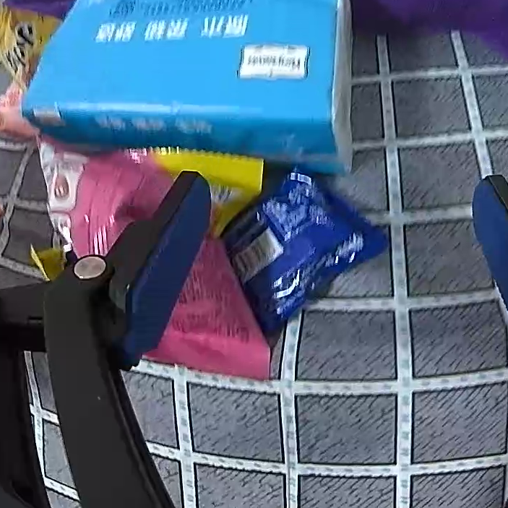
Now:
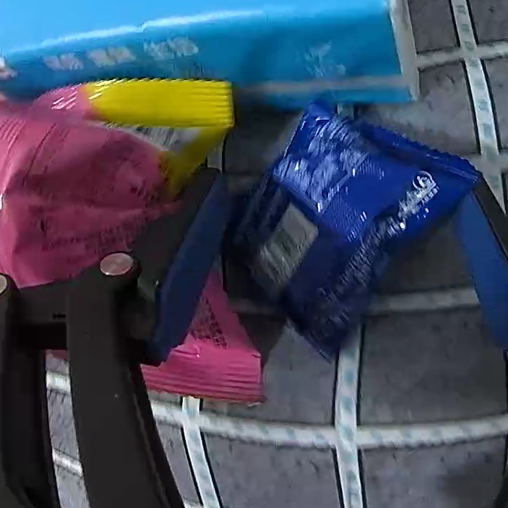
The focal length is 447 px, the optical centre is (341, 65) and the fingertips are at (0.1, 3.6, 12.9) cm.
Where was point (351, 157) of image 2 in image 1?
[316, 210]
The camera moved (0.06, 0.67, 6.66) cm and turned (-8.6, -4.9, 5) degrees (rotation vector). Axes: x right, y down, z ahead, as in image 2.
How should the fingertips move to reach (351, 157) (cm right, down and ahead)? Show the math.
Match in image 1: (316, 210)
Lens distortion: too large to triangulate
Depth ≈ 11.1 cm
Right of the camera = (x - centre x) * depth / focal length = (351 - 341) * 11.1 / 447 = 0.2 cm
Down from the camera = (y - centre y) * depth / focal length = (157 - 65) * 11.1 / 447 = 2.3 cm
Offset = (right, down, depth) - fingertips = (0.2, 2.3, 11.1) - (0.1, 3.6, 12.9) = (0.1, -1.3, -1.8) cm
Between the fingers? maybe
